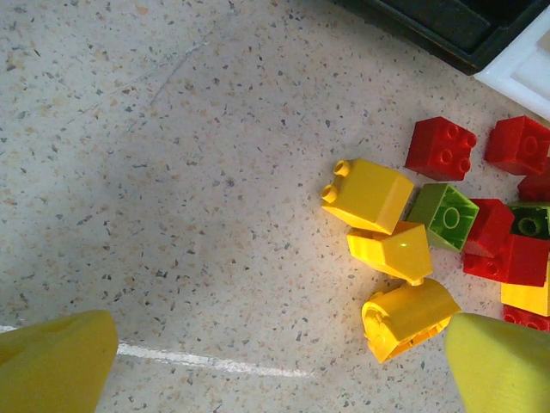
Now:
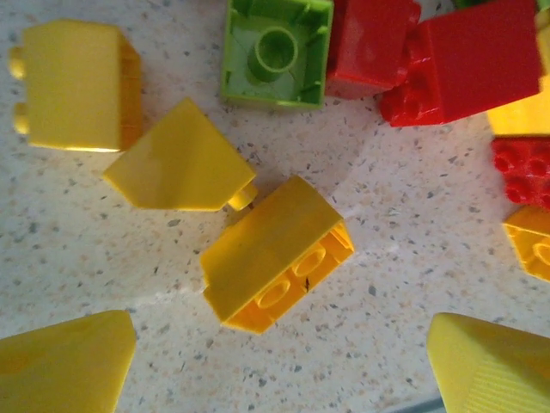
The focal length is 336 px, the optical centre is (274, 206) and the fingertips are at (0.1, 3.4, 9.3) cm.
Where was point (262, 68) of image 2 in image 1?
[442, 223]
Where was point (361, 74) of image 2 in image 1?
[484, 245]
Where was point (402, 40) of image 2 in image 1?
[502, 238]
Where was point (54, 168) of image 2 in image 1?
[314, 219]
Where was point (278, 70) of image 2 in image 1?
[448, 227]
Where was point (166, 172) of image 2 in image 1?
[401, 253]
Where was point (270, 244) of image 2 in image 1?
[423, 310]
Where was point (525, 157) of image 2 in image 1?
[525, 320]
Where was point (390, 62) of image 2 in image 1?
[496, 244]
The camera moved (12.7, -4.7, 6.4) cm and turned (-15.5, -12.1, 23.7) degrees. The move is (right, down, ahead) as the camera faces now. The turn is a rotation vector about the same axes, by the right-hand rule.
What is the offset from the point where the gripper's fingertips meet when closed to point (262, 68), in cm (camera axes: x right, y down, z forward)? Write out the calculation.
Match in image 1: (442, 223)
Lens distortion: small
Corrected for the turn = (442, 223) rotated by (15.5, 12.1, -23.7) degrees = (524, 27)
Parallax in x = 524 - 262 = 262 px
Pixels from centre = 524 - 274 = 250 px
Depth = (focal length * move right - pixels from centre * move ahead) / parallax = (336 * 12.7 - 250 * 6.4) / 262 = (4267.2 - 1600) / 262 = 2667.2 / 262 = 10.2 cm
Right of the camera = (x - centre x) * depth / focal length = (262 - 274) * 10.2 / 336 = -0.4 cm
Down from the camera = (y - centre y) * depth / focal length = (68 - 206) * 10.2 / 336 = -4.2 cm
Offset = (right, down, depth) - fingertips = (-0.4, -4.2, 10.2) - (0.1, 3.4, 9.3) = (-0.5, -7.6, 0.9) cm
Between the fingers? no
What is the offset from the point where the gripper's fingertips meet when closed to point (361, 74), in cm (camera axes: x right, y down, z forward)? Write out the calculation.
Match in image 1: (484, 245)
Lens distortion: small
Corrected for the turn = (484, 245) rotated by (15.5, 12.1, -23.7) degrees = (588, 28)
Parallax in x = 588 - 361 = 227 px
Pixels from centre = 588 - 274 = 314 px
Depth = (focal length * move right - pixels from centre * move ahead) / parallax = (336 * 12.7 - 314 * 6.4) / 227 = (4267.2 - 2009.6) / 227 = 2257.6 / 227 = 9.9 cm
Right of the camera = (x - centre x) * depth / focal length = (361 - 274) * 9.9 / 336 = 2.6 cm
Down from the camera = (y - centre y) * depth / focal length = (74 - 206) * 9.9 / 336 = -3.9 cm
Offset = (right, down, depth) - fingertips = (2.6, -3.9, 9.9) - (0.1, 3.4, 9.3) = (2.5, -7.3, 0.6) cm
Between the fingers? no
